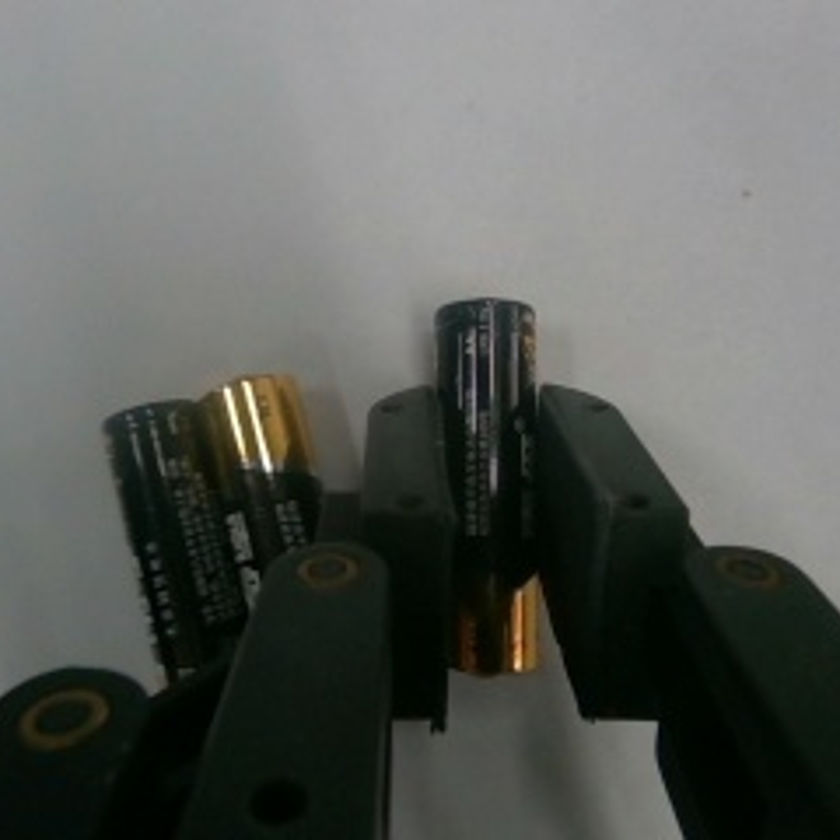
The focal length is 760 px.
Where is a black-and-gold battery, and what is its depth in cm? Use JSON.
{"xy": [155, 432], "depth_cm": 10.3}
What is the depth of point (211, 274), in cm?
11.8
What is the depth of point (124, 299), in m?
0.119
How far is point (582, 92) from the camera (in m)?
0.118
